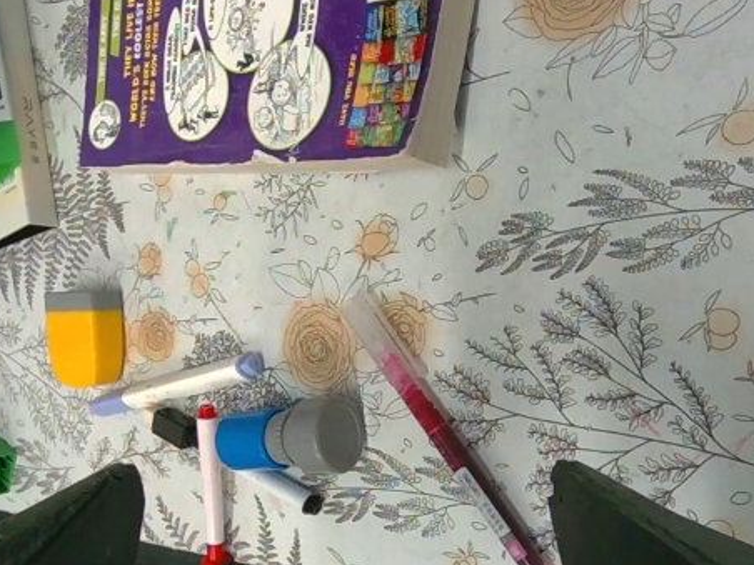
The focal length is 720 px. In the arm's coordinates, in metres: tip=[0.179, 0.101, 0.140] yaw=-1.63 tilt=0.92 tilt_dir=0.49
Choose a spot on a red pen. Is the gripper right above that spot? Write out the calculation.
Red pen: pixel (392, 357)
Where the gripper would land: (565, 398)
Error right in the picture ≈ -0.068 m
Error up in the picture ≈ 0.013 m
Picture right, in the arm's axes = (cos(yaw), sin(yaw)) = (cos(-1.63), sin(-1.63)) = (-0.059, -0.998)
Picture up, in the arm's axes = (-sin(yaw), cos(yaw)) = (0.998, -0.059)
Move = error right × picture right + error up × picture up = -0.068 × (-0.059, -0.998) + 0.013 × (0.998, -0.059) = (0.017, 0.067) m
New position = tip + move = (0.179, 0.101) + (0.017, 0.067) = (0.196, 0.168) m
Distance to move = √(0.017² + 0.067²) = 0.069 m
Lined up (within 0.02 m)? 0.069 ≥ 0.02, so no
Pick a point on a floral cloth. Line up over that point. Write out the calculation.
Floral cloth: pixel (708, 272)
Where the gripper would land: (565, 398)
Error right in the picture ≈ 0.045 m
Error up in the picture ≈ 0.045 m
Picture right, in the arm's axes = (cos(yaw), sin(yaw)) = (cos(-1.63), sin(-1.63)) = (-0.059, -0.998)
Picture up, in the arm's axes = (-sin(yaw), cos(yaw)) = (0.998, -0.059)
Move = error right × picture right + error up × picture up = 0.045 × (-0.059, -0.998) + 0.045 × (0.998, -0.059) = (0.042, -0.048) m
New position = tip + move = (0.179, 0.101) + (0.042, -0.048) = (0.221, 0.053) m
Distance to move = √(0.042² + (-0.048)²) = 0.064 m
Lined up already (within 0.02 m)? 0.064 ≥ 0.02, so no
